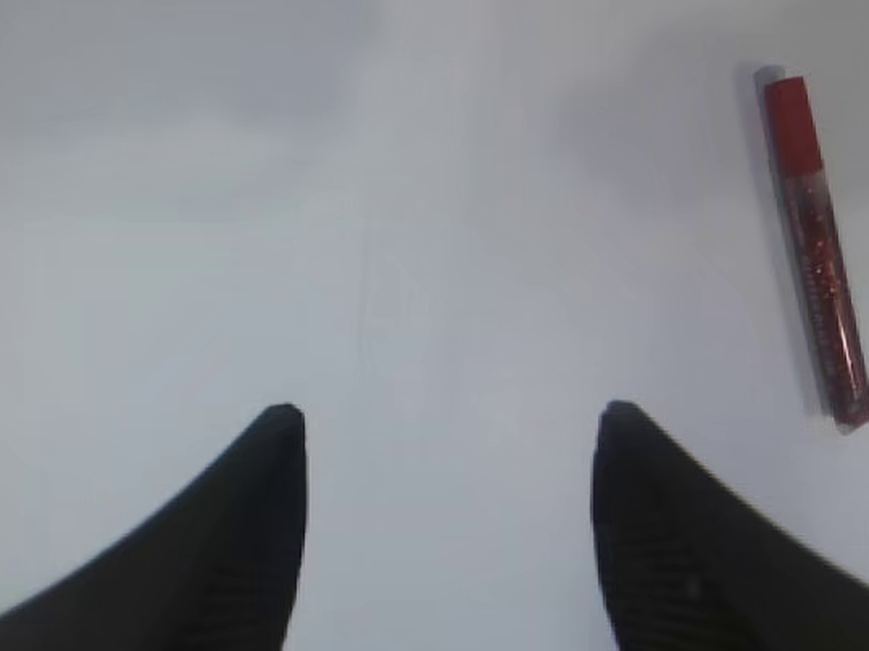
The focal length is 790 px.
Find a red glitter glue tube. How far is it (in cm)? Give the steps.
Pixel: (794, 134)
Edge pixels: (781, 81), (853, 428)
Size in pixels = √((853 - 781)² + (428 - 81)²) = 354 px
Physical size ≈ 12.6 cm
Distance = focal length · physical size / size in pixels = 790 · 12.6 / 354 = 28.1 cm
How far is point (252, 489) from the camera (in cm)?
9.1
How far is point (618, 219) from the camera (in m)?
0.277
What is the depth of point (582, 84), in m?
0.270
